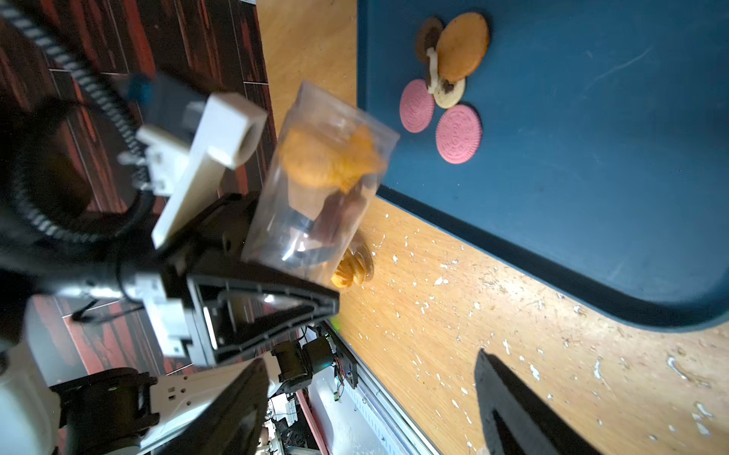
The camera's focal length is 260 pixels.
the spot at (503, 296) distance from viewpoint: 21 centimetres
spatial distance the spot at (627, 264) to the spot at (503, 296): 9 centimetres
the spot at (616, 348) distance from viewpoint: 16 centimetres
the spot at (302, 293) distance from viewpoint: 15 centimetres
the spot at (303, 379)-the spot at (228, 386) closer to camera: The spot at (228, 386)
range to the spot at (627, 264): 14 centimetres
distance from camera to the spot at (435, 408): 32 centimetres
